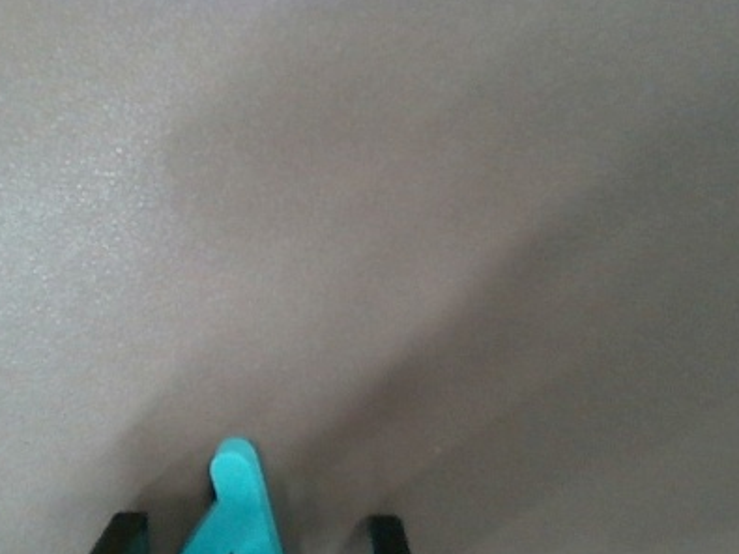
depth of the spot at pixel (738, 32) = 143 millimetres.
lens-to-spot at pixel (489, 341) distance = 151 millimetres.
3D distance between the spot at pixel (489, 341) and the spot at pixel (227, 313) = 54 millimetres.
lens-to-spot at pixel (60, 427) distance = 149 millimetres.
the spot at pixel (738, 32) to the spot at pixel (354, 304) straight line = 90 millimetres.
the spot at pixel (354, 304) distance to camera = 148 millimetres.
